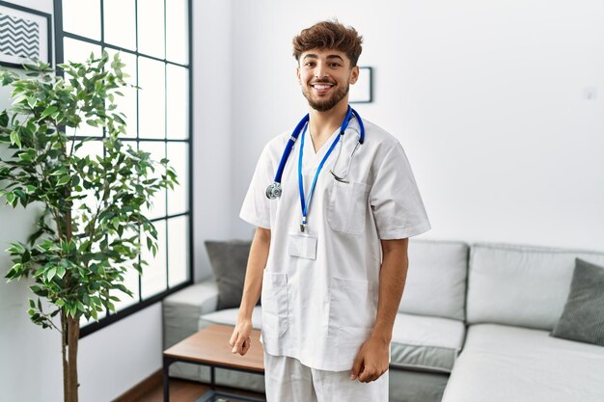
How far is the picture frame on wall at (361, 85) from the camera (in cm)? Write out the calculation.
Edges: (361, 66), (361, 104)
Physical size ≈ 23.7 cm
Size in pixels = 104 − 66 = 38 px
Focal length ≈ 570 px
Depth = focal length × physical size / size in pixels = 570 × 23.7 / 38 = 355.5 cm
